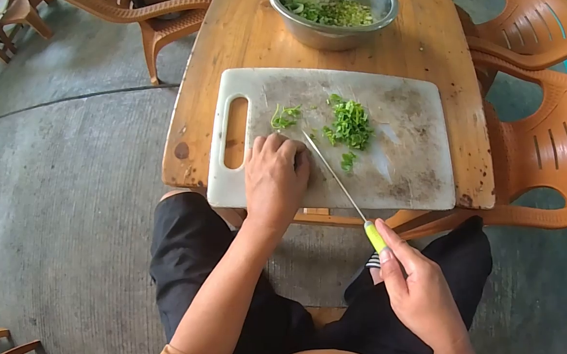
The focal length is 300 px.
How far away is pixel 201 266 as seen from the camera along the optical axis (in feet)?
1.422

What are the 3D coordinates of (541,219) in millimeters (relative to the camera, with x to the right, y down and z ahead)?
(670, 83, 559)

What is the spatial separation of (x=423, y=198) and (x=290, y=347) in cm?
31.7

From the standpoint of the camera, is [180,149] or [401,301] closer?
[401,301]

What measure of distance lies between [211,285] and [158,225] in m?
0.173

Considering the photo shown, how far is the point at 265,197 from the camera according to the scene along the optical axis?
382 mm

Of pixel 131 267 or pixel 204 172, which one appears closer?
pixel 204 172

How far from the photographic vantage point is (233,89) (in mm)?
493

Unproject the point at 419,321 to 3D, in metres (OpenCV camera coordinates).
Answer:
(0.143, 0.150, 0.264)

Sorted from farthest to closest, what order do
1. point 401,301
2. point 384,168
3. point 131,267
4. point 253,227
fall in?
1. point 131,267
2. point 384,168
3. point 253,227
4. point 401,301

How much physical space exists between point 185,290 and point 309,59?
17.70 inches

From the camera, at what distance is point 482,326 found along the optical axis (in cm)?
87.8

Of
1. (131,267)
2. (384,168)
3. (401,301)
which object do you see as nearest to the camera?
(401,301)

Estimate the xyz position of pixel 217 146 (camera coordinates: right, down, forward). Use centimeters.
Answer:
(-10.3, -4.9, 46.1)

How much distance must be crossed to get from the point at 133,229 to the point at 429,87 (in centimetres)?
103.8

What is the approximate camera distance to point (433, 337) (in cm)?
25.8

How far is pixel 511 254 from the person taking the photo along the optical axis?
0.945 meters

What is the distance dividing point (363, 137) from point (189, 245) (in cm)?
31.6

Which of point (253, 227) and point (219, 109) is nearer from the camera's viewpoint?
point (253, 227)

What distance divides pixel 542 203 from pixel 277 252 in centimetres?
123.6

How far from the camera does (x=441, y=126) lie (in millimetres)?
474

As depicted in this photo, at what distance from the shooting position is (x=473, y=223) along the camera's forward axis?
45.7cm

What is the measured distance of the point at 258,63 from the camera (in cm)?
52.3
